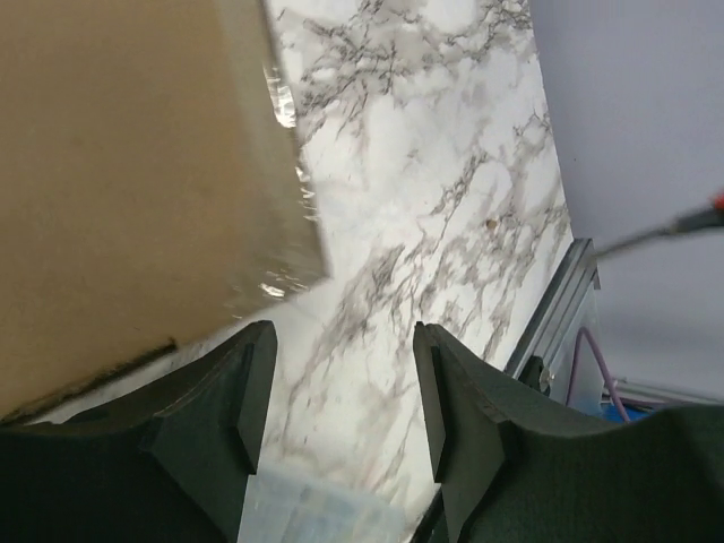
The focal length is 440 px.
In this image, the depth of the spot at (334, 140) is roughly 26.7 centimeters.
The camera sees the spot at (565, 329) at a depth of 58.5 centimeters.
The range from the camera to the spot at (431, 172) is 34.1 centimeters.
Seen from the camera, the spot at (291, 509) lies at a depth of 25.2 centimeters.
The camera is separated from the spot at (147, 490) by 6.5 centimeters.
